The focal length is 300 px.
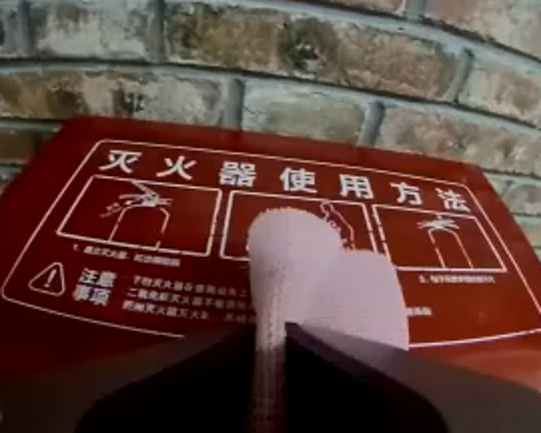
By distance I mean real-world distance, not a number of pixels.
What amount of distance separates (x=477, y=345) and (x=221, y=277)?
0.13 metres

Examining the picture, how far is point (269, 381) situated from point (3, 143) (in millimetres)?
351

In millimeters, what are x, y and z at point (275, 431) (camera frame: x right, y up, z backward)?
(2, -79, -100)

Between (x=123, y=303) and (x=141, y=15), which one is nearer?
(x=123, y=303)

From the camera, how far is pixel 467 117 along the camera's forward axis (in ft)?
0.79

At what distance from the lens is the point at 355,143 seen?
0.26 metres

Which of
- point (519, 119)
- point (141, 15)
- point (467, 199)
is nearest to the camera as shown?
point (141, 15)

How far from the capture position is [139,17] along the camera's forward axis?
186 millimetres

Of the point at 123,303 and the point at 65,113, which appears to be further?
the point at 65,113

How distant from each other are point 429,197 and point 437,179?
0.03m

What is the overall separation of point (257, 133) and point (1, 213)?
185mm

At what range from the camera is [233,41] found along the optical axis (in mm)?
202

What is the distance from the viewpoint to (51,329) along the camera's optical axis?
113mm

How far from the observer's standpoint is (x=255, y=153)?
0.21 metres

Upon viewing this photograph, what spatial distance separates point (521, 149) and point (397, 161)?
6.60 inches

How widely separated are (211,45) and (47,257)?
180 millimetres

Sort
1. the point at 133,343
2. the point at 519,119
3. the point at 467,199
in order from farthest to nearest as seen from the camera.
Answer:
the point at 519,119 → the point at 467,199 → the point at 133,343

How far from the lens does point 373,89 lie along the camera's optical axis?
0.23 m

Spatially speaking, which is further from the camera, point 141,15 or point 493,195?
point 493,195

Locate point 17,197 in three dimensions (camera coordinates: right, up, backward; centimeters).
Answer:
(-15.6, 0.8, -15.5)

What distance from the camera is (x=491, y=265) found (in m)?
0.17

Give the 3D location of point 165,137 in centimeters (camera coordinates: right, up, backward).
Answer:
(-7.9, 5.8, -21.2)

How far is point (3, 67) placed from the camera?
20.2cm
